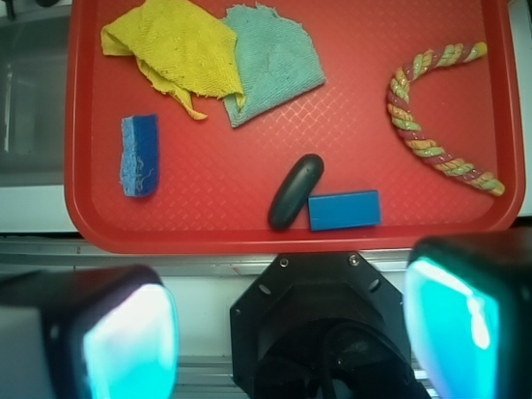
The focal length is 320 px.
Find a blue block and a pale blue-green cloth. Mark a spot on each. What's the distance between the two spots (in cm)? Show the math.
Blue block: pixel (345, 210), depth ~ 26.3 cm
Pale blue-green cloth: pixel (274, 55), depth ~ 27.6 cm
Gap in the image plane ~ 14.5 cm
Depth gap = 27.6 - 26.3 = 1.3 cm
Distance = sqrt(gap in the image plane**2 + depth gap**2) = sqrt(14.5**2 + 1.3**2) = 14.6 cm
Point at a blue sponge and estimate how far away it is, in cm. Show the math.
Location: (139, 155)
Edge pixels: (140, 116), (140, 197)
Size in pixels = 197 - 116 = 81 px
Real size ~ 6.8 cm
Distance from the camera = focal length * real size / size in pixels = 320 * 6.8 / 81 = 26.9 cm
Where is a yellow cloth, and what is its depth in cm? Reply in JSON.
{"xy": [175, 49], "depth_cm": 26.3}
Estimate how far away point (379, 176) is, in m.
0.279
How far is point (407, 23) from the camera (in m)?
0.287
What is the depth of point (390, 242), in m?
0.263
